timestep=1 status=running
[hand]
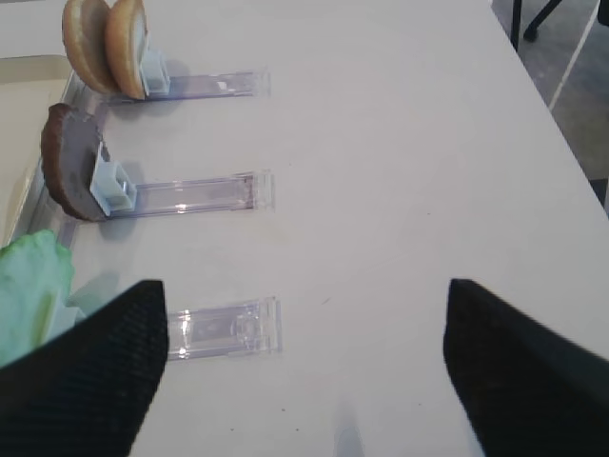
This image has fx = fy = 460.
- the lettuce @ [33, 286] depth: 0.284 metres
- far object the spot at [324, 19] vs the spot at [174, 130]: the spot at [324, 19]
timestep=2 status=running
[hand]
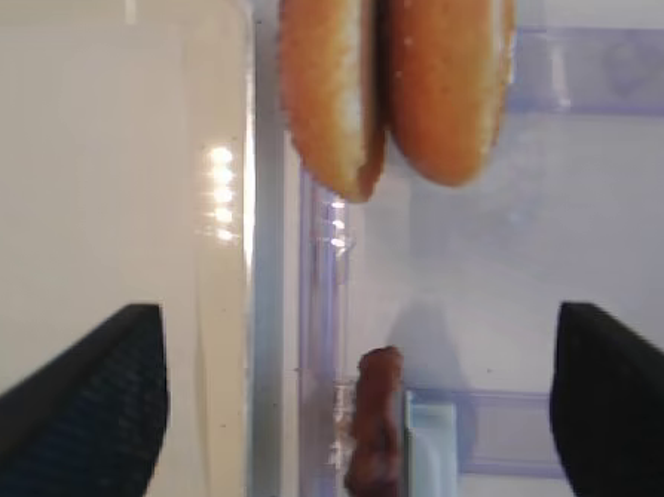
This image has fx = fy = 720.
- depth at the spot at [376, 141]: 0.218 metres
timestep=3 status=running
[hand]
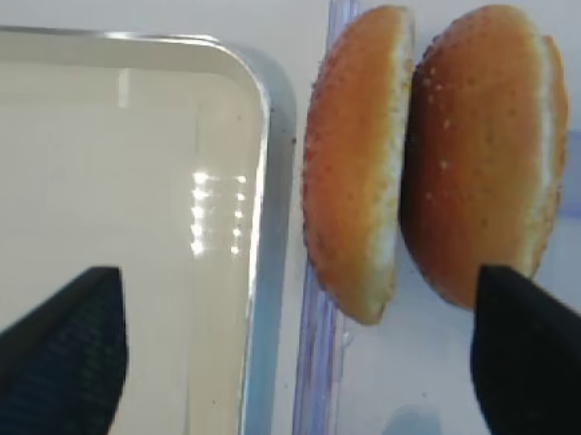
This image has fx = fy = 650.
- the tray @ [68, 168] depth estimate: 0.275 metres
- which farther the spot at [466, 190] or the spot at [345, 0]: the spot at [345, 0]
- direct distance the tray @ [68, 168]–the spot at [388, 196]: 0.166 metres
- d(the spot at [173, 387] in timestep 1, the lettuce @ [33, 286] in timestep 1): 0.109 metres
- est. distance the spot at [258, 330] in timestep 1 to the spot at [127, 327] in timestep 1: 0.241 metres
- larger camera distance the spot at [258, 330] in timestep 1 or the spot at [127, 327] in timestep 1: the spot at [258, 330] in timestep 1
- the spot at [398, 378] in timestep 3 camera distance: 0.266 metres
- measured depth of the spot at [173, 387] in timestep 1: 0.311 metres
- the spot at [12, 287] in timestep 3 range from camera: 0.280 metres
